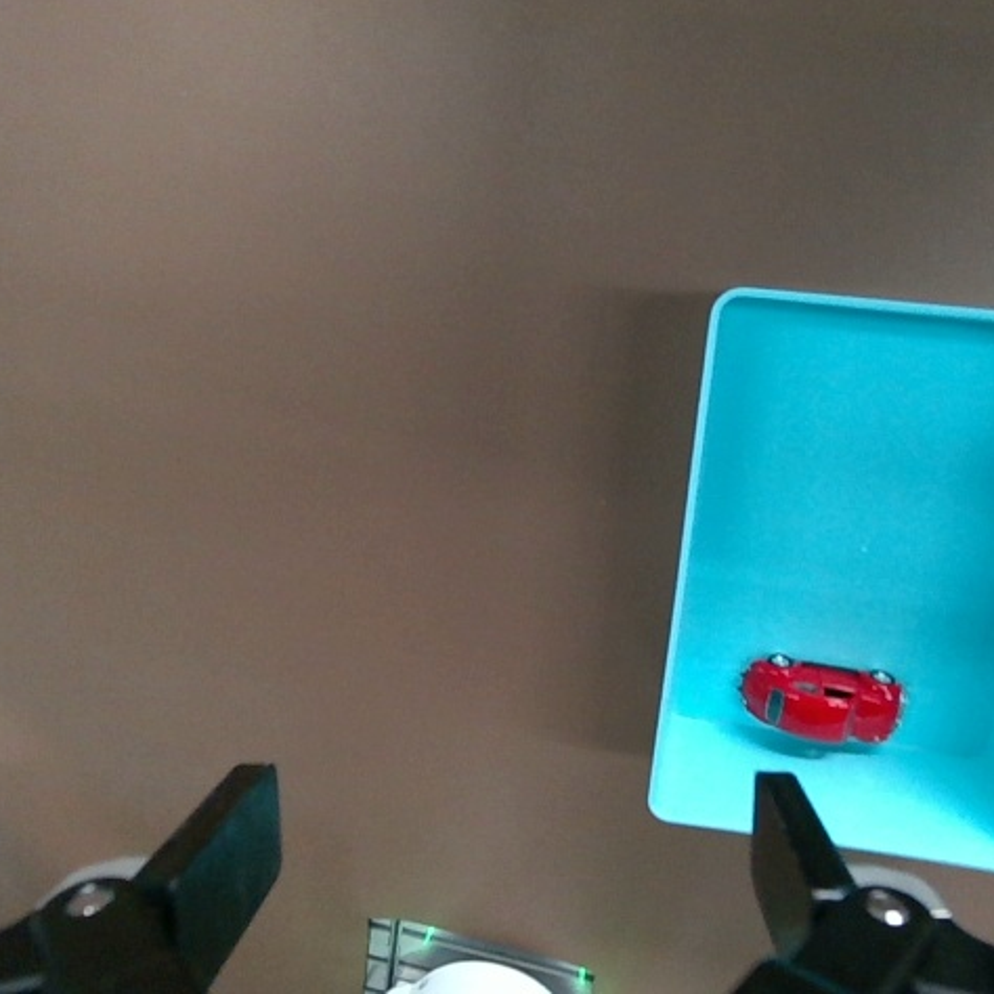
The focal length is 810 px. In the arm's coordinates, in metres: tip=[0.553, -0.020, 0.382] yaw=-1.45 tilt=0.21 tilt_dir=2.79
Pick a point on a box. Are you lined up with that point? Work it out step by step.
Box: pixel (936, 495)
Going straight down, the gripper lands at: (608, 418)
Gap right in the image: about 0.198 m
Gap up in the image: about -0.043 m
Image right, in the arm's axes = (cos(yaw), sin(yaw)) = (cos(-1.45), sin(-1.45)) = (0.121, -0.993)
Image up, in the arm's axes = (-sin(yaw), cos(yaw)) = (0.993, 0.121)
Move = gap right * image right + gap up * image up = 0.198 * (0.121, -0.993) + (-0.043) * (0.993, 0.121) = (-0.019, -0.202) m
Target = tip + move = (0.553, -0.020) + (-0.019, -0.202) = (0.534, -0.222) m
Length of the move = sqrt((-0.019)^2 + (-0.202)^2) = 0.203 m
Lined up (within 0.02 m)? 0.203 >= 0.02, so no
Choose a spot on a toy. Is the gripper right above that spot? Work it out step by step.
Toy: pixel (814, 701)
Going straight down, the gripper lands at: (608, 418)
Gap right in the image: about 0.130 m
Gap up in the image: about -0.168 m
Image right, in the arm's axes = (cos(yaw), sin(yaw)) = (cos(-1.45), sin(-1.45)) = (0.121, -0.993)
Image up, in the arm's axes = (-sin(yaw), cos(yaw)) = (0.993, 0.121)
Move = gap right * image right + gap up * image up = 0.130 * (0.121, -0.993) + (-0.168) * (0.993, 0.121) = (-0.151, -0.149) m
Target = tip + move = (0.553, -0.020) + (-0.151, -0.149) = (0.402, -0.169) m
Length of the move = sqrt((-0.151)^2 + (-0.149)^2) = 0.212 m
Lined up (within 0.02 m)? 0.212 >= 0.02, so no
